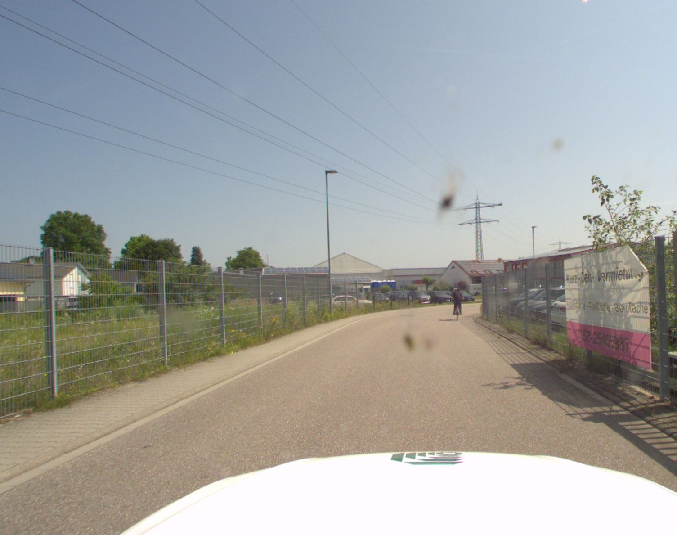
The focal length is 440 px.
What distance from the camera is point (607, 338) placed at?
6371 millimetres

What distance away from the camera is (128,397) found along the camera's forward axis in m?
6.75

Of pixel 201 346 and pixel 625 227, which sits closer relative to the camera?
pixel 625 227

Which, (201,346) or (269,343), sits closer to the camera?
(201,346)

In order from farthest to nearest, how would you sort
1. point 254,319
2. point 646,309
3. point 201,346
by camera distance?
1. point 254,319
2. point 201,346
3. point 646,309

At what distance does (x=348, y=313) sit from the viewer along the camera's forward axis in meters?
25.7

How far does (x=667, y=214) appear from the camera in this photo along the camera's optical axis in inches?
239

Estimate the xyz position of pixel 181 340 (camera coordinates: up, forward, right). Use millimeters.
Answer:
(-1732, 11103, -3576)

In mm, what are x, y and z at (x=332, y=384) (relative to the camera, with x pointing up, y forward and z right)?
(-1862, 7063, -58)

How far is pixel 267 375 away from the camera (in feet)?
26.8

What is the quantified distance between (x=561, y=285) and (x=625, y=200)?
93.0 inches

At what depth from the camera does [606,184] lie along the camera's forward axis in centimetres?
642

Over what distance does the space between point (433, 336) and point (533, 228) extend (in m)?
34.8

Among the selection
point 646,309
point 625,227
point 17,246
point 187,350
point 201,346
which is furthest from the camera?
point 201,346

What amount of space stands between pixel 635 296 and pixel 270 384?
5.73 m

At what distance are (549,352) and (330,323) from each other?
12.0 meters

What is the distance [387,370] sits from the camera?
314 inches

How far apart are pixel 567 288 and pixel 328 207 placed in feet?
53.3

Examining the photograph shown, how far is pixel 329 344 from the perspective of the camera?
12.4 m

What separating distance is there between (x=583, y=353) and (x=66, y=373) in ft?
27.5

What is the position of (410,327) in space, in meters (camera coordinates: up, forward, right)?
(-2.38, 17.11, 2.94)

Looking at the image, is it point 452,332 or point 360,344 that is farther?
point 452,332

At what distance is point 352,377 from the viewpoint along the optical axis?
7532 millimetres
